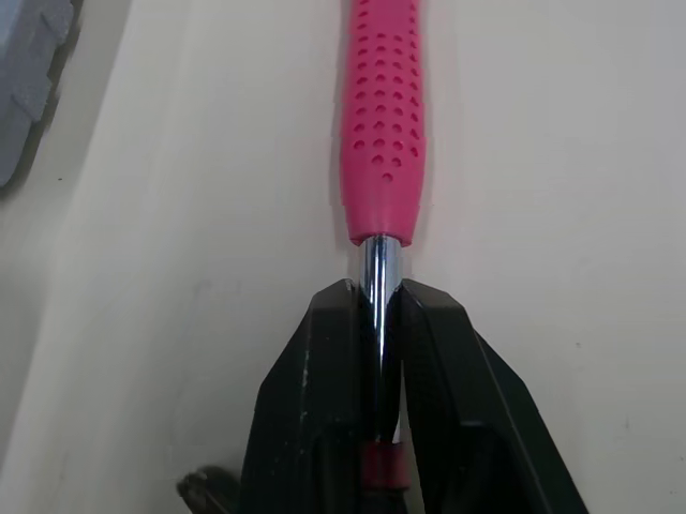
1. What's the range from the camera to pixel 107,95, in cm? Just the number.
11.6
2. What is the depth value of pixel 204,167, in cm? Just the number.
11.0
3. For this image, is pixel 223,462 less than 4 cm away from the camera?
no
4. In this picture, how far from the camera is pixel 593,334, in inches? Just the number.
3.8
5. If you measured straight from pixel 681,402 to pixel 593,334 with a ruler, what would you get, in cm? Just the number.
2.2
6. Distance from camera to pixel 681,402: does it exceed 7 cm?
yes
